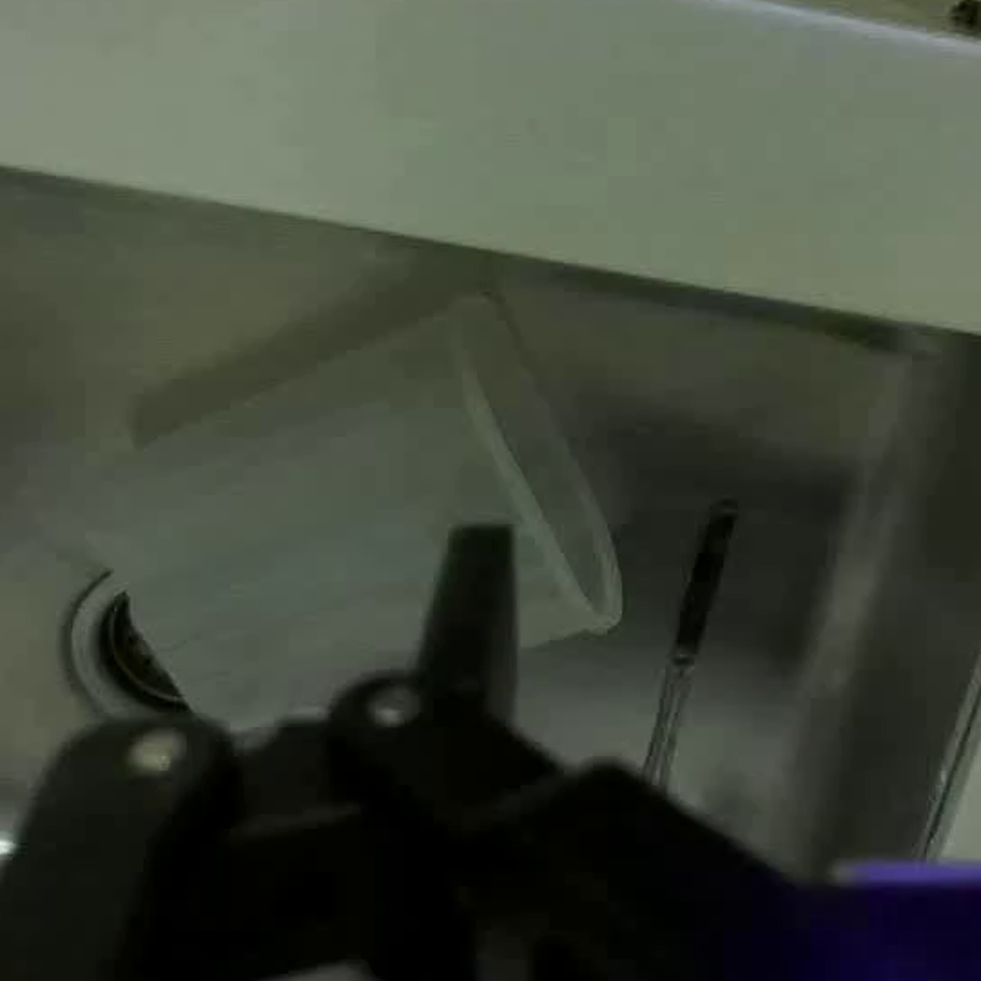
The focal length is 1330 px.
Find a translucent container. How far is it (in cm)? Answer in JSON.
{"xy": [272, 519], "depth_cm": 60.2}
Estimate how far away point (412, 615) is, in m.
0.589
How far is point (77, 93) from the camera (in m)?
0.447
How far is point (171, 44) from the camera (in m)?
0.443
